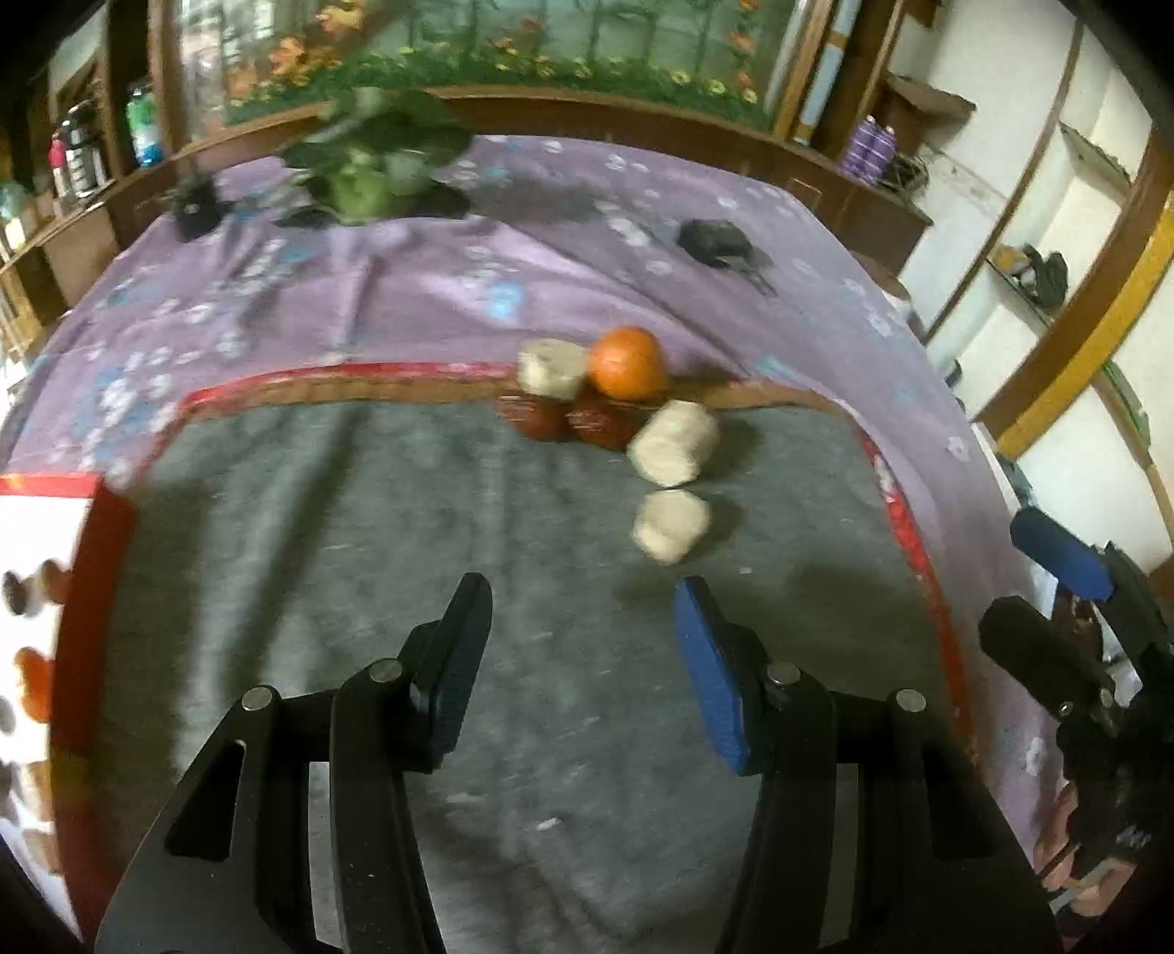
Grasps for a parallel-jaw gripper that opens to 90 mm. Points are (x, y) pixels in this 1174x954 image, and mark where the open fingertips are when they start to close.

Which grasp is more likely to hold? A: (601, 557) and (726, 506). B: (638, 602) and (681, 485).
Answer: A

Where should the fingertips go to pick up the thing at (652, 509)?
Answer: [[616, 495], [715, 560]]

